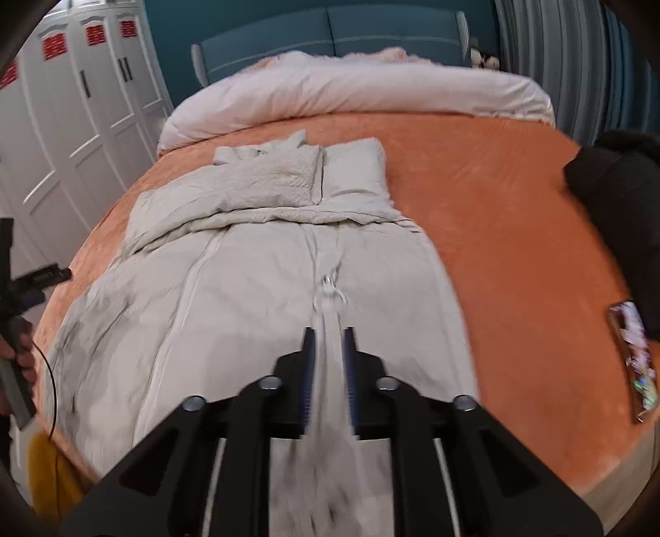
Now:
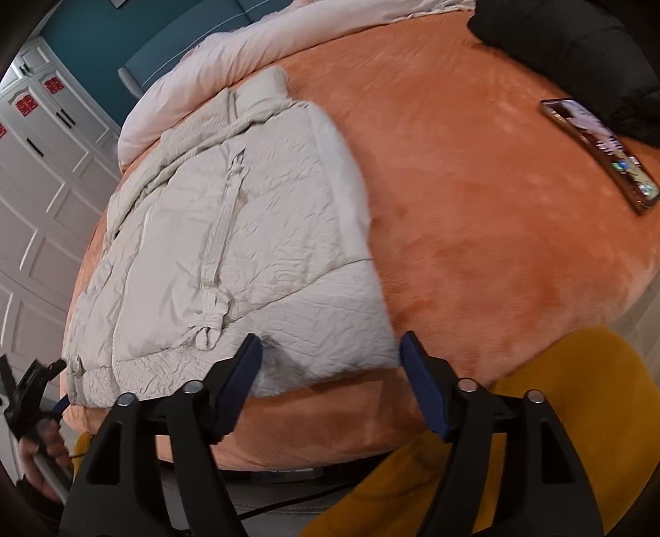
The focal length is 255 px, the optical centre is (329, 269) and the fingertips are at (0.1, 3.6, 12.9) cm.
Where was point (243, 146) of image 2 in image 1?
[338, 255]
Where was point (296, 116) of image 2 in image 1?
[408, 244]
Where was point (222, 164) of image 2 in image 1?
[308, 270]
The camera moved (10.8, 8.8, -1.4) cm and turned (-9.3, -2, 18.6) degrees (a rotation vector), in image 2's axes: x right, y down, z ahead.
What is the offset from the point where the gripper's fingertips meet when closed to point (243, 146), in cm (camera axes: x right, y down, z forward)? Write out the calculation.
In image 1: (338, 255)
Lens distortion: too large to triangulate
Estimated depth: about 25.3 cm
Right of the camera: about -9.7 cm
Down from the camera: about -13.9 cm
From the fingertips = (right, down, depth) - fingertips = (-9.7, -13.9, 25.3) - (0.1, 3.6, 12.9) = (-9.8, -17.5, 12.4) cm
Between the fingers? no
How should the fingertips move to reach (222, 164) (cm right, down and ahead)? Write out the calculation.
In image 1: (308, 270)
Lens distortion: too large to triangulate
Estimated depth: about 24.0 cm
Right of the camera: about -11.5 cm
Down from the camera: about -11.2 cm
From the fingertips = (right, down, depth) - fingertips = (-11.5, -11.2, 24.0) - (0.1, 3.6, 12.9) = (-11.6, -14.8, 11.1) cm
Between the fingers? no
